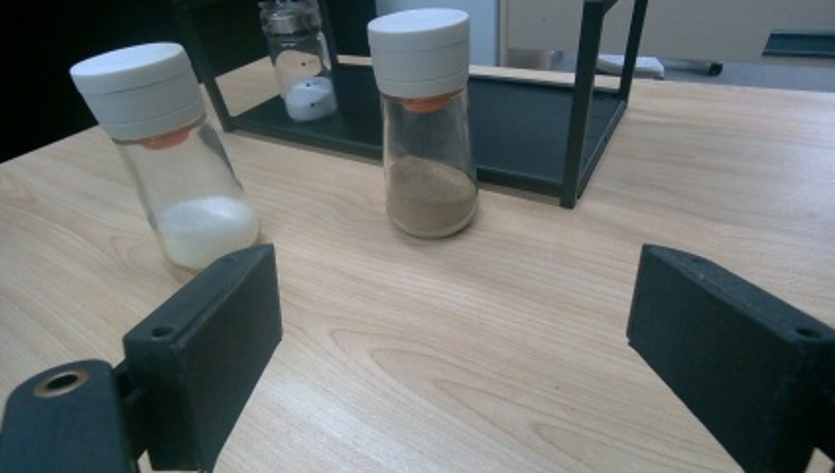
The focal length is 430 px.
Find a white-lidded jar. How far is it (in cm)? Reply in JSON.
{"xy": [136, 85], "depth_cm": 21.5}
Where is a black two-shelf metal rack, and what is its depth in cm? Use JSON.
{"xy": [544, 123], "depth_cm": 41.5}
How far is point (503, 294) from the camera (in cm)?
26.1
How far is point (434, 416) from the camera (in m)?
0.20
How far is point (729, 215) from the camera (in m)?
0.30
